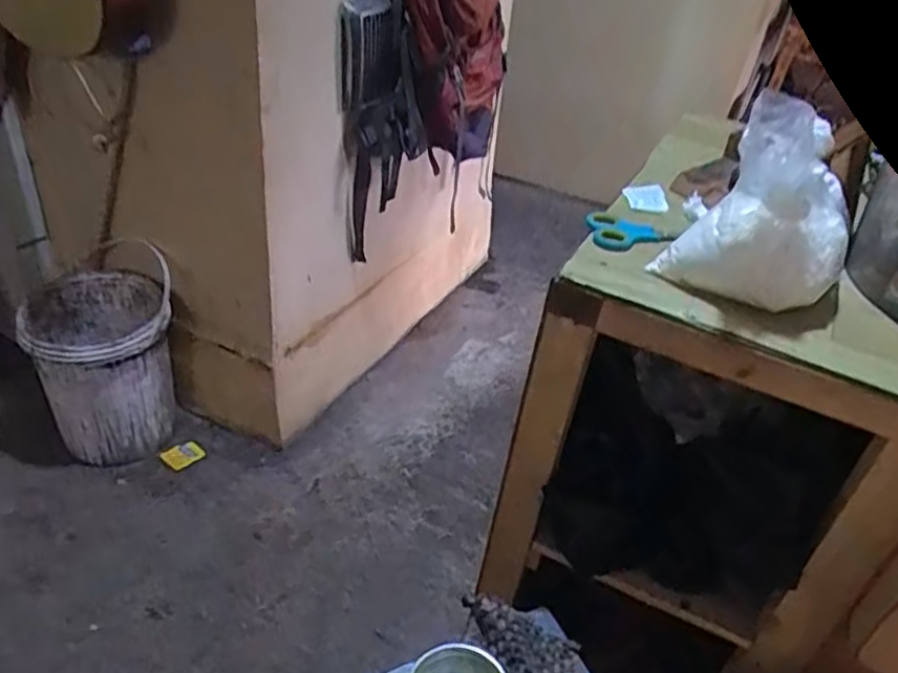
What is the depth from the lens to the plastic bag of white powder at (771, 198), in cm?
60.6
